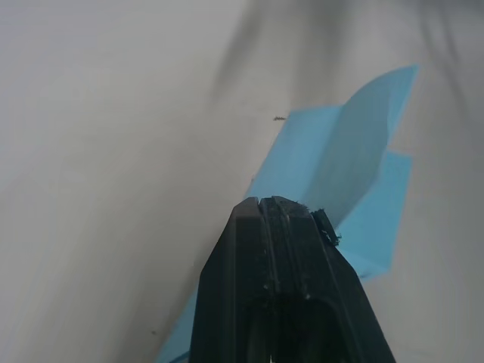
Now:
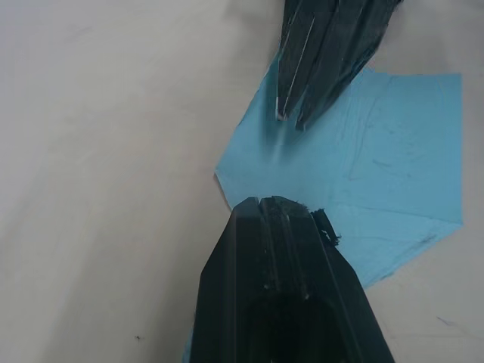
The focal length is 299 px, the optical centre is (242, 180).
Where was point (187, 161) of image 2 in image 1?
[198, 173]
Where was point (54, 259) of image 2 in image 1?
[83, 238]
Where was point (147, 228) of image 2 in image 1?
[163, 222]
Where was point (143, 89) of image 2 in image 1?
[162, 107]
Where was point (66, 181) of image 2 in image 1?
[94, 176]
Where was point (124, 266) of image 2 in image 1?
[143, 250]
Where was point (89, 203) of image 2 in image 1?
[114, 197]
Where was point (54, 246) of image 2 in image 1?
[82, 228]
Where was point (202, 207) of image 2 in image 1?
[208, 211]
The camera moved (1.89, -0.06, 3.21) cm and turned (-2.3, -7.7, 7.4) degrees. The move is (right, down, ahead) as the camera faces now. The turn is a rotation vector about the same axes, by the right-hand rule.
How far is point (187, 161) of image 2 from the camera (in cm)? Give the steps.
Match in image 1: (198, 173)
Lens distortion: small
Without the rotation = (198, 173) rotated by (2.3, 7.7, -7.4) degrees = (237, 164)
Disparity in x = 237 - 187 = 50 px
Pixels from centre = 237 - 242 = -5 px
Depth = (focal length · move right - pixels from centre · move ahead) / disparity = (299 · 1.89 - (-5) · 3.21) / 50 = (565.11 - (-16.05)) / 50 = 581.16 / 50 = 11.6 cm
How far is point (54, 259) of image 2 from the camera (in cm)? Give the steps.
Match in image 1: (83, 238)
Lens distortion: small
Without the rotation = (83, 238) rotated by (2.3, 7.7, -7.4) degrees = (140, 239)
Disparity in x = 140 - 54 = 86 px
Pixels from centre = 140 - 242 = -102 px
Depth = (focal length · move right - pixels from centre · move ahead) / disparity = (299 · 1.89 - (-102) · 3.21) / 86 = (565.11 - (-327.42)) / 86 = 892.53 / 86 = 10.4 cm
